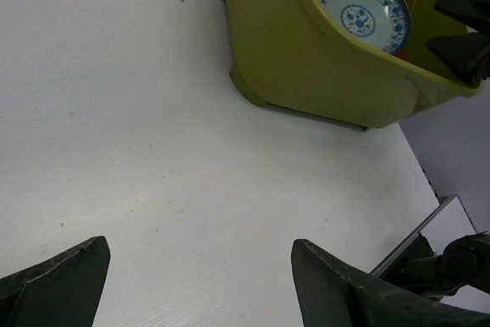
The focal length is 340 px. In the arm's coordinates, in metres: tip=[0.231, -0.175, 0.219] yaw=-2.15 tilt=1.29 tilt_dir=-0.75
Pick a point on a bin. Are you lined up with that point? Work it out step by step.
Bin: pixel (297, 61)
Where the gripper would land if lowered vertically: (97, 290)
Error right in the image ~ 0.170 m
Error up in the image ~ 0.258 m
Image right, in the arm's axes = (cos(yaw), sin(yaw)) = (cos(-2.15), sin(-2.15)) = (-0.547, -0.837)
Image up, in the arm's axes = (-sin(yaw), cos(yaw)) = (0.837, -0.547)
Move = error right * image right + error up * image up = 0.170 * (-0.547, -0.837) + 0.258 * (0.837, -0.547) = (0.123, -0.283) m
Target = tip + move = (0.231, -0.175) + (0.123, -0.283) = (0.354, -0.458) m
Distance to move = sqrt(0.123**2 + (-0.283)**2) = 0.309 m
Lined up (within 0.02 m)? 0.309 >= 0.02, so no
